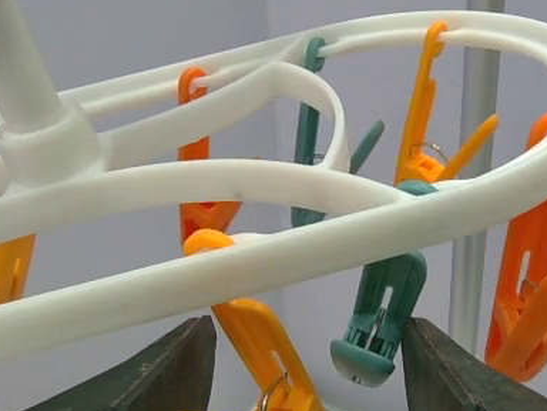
Starting a slow downward pan at the top of the picture, which would a viewer see before the other: the orange clothespin located at (x=269, y=394) or the teal clothespin located at (x=381, y=323)?
the teal clothespin
Would pushing the teal clothespin located at (x=381, y=323) toward the orange clothespin located at (x=269, y=394) send it rightward in this image?
no
Cutting the photo along a vertical line between the orange clothespin located at (x=269, y=394) and the teal clothespin located at (x=381, y=323), which half, right or left, would the orange clothespin located at (x=269, y=394) end up in?
left
